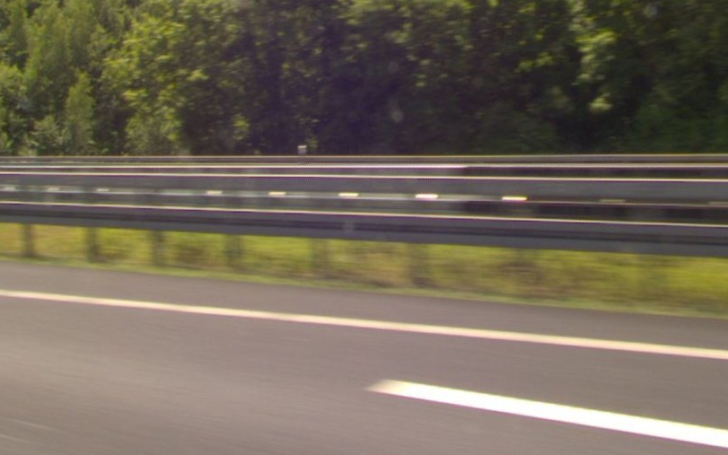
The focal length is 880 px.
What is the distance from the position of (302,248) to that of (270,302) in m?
3.03

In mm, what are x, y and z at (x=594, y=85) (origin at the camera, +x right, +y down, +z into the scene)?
(10948, -6532, 42128)

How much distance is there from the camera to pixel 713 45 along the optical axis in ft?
115

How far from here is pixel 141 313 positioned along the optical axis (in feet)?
27.7

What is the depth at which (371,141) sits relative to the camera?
4110cm

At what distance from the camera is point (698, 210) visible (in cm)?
1088

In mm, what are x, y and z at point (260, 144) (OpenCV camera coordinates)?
(-5736, -4386, 48200)

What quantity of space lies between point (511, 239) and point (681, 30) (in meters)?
29.2

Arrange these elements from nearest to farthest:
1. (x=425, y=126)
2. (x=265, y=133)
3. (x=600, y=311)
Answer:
(x=600, y=311)
(x=425, y=126)
(x=265, y=133)

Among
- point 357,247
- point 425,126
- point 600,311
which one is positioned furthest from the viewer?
point 425,126

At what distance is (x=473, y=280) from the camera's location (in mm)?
10415

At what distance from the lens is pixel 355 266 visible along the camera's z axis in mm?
11424

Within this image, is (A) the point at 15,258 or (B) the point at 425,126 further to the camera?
(B) the point at 425,126

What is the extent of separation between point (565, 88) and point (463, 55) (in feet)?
16.5

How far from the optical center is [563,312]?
28.1 feet

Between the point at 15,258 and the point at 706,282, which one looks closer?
the point at 706,282

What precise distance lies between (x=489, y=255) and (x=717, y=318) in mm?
2874

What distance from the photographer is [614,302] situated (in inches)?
378

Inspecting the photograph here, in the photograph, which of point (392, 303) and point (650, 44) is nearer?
point (392, 303)

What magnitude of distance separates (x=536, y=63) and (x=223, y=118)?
16.8 meters

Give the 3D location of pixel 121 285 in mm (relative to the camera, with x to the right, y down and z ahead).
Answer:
(-2786, 644, 10082)

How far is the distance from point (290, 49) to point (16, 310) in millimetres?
31422

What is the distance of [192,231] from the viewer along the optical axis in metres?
11.6
